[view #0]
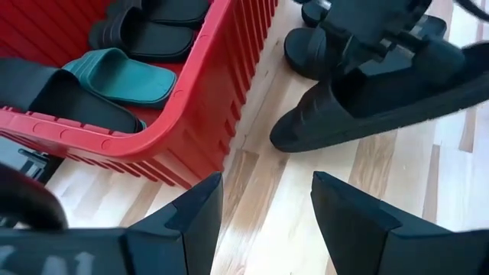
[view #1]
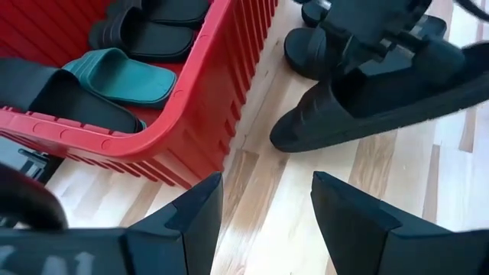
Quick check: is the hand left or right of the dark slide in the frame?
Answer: left
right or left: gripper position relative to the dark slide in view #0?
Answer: left
